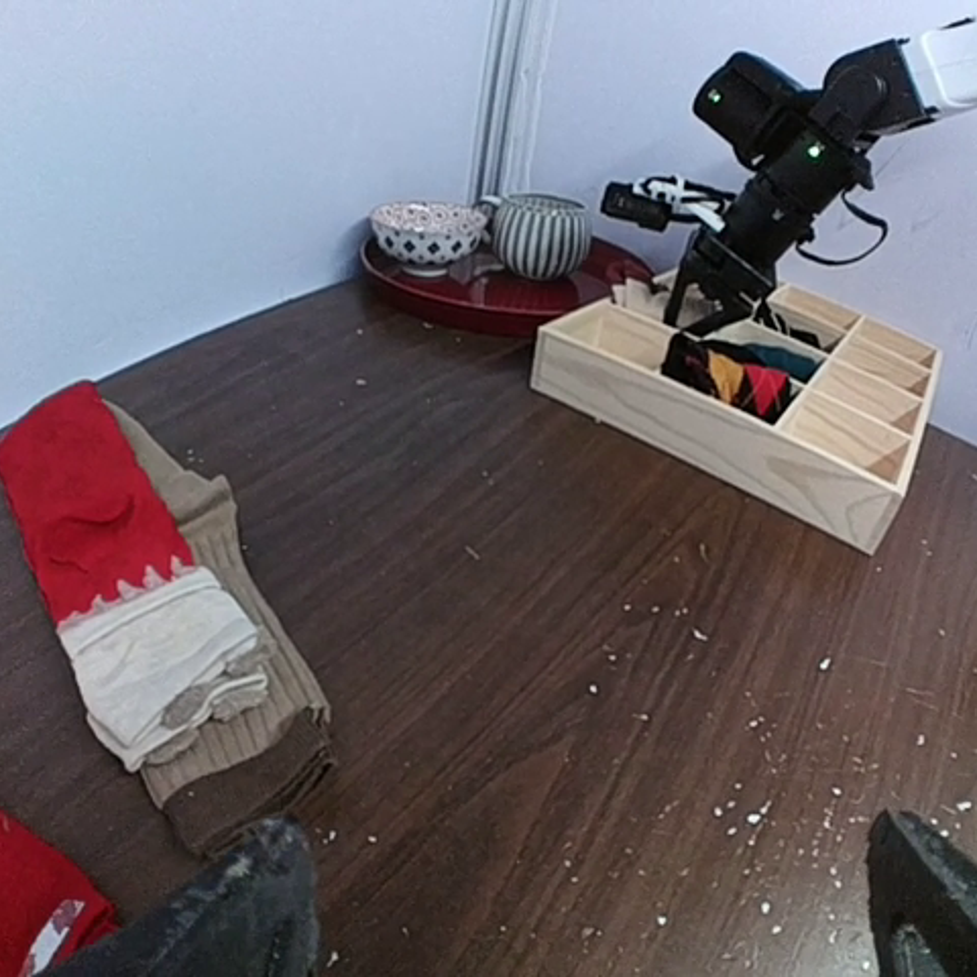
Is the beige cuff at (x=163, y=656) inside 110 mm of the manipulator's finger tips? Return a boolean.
false
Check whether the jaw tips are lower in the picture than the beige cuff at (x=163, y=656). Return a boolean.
true
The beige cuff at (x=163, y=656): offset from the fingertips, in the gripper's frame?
174 mm to the left, then 68 mm down, then 125 mm forward
